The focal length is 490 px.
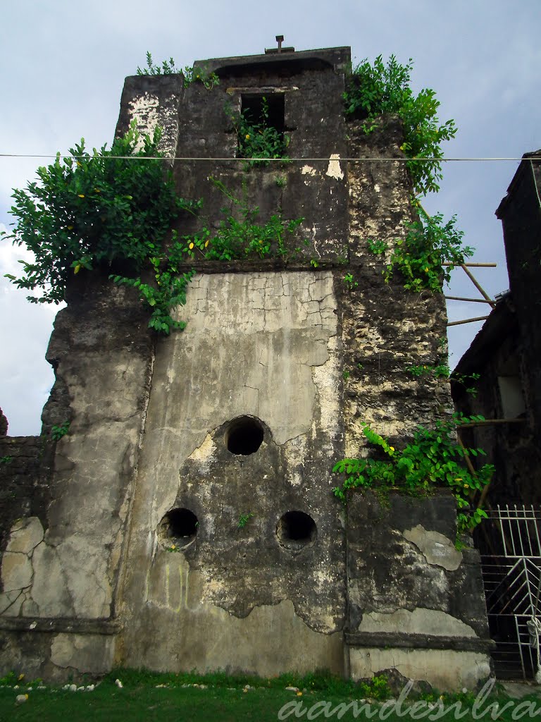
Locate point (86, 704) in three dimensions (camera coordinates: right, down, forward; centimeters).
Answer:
(-150, 280, 399)

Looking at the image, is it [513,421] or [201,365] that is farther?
[513,421]

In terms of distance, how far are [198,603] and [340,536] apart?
60.2 inches

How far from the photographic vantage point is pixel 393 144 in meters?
6.57

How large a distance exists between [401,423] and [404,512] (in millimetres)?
934

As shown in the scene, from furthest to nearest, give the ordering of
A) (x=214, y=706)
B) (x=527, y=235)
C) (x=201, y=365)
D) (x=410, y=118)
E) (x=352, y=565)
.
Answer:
(x=527, y=235) → (x=410, y=118) → (x=201, y=365) → (x=352, y=565) → (x=214, y=706)

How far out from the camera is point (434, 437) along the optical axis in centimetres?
501

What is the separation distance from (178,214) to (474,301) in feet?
19.6

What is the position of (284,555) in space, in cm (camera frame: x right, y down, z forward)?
(14, 192, 482)

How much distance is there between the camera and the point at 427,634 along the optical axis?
14.1ft

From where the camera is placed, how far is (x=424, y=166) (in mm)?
6637

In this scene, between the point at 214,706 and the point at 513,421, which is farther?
the point at 513,421

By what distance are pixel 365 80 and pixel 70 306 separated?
5.14m

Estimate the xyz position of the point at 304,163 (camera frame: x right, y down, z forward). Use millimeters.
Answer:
(467, -2698, 6664)

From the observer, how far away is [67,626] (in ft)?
15.2

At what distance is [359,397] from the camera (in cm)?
536

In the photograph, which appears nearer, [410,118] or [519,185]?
[410,118]

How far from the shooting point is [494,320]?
8.70 meters

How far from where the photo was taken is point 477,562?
4.49 metres

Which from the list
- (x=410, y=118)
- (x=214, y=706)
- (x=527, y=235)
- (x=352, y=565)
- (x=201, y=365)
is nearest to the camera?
(x=214, y=706)

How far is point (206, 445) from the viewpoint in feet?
17.4

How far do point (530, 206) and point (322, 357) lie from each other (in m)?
4.96

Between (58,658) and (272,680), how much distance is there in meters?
2.02
